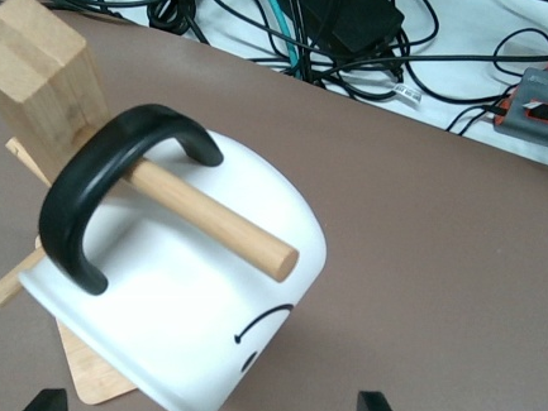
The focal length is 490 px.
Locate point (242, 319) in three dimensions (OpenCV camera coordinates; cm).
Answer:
(-1.1, 3.9, 16.6)

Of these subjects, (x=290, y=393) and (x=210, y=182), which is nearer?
(x=210, y=182)

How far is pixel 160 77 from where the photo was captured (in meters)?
0.52

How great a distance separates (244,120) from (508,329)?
33.0 centimetres

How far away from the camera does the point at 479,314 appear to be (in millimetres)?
478

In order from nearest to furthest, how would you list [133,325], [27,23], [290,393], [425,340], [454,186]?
[27,23] → [133,325] → [290,393] → [425,340] → [454,186]

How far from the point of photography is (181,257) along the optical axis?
0.16 metres

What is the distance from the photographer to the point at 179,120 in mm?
144

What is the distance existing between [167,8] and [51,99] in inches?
17.94

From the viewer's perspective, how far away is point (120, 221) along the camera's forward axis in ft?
0.52

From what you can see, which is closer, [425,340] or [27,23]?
[27,23]

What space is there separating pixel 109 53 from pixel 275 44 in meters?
0.18

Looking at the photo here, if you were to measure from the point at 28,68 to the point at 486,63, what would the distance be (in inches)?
22.63

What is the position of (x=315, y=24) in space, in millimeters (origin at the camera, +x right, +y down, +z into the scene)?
(44, -194, 543)

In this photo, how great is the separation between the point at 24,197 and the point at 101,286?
35.6 cm

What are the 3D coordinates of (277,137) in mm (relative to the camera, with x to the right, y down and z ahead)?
(3, -70, 512)

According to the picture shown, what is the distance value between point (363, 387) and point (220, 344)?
0.32 m

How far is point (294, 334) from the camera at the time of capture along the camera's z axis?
445 millimetres

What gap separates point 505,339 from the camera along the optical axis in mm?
473

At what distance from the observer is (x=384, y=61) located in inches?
21.08

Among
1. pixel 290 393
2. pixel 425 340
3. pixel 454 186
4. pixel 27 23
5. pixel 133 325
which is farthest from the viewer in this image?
pixel 454 186

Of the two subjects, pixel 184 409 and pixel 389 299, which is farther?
pixel 389 299

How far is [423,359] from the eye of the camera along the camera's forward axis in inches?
17.89
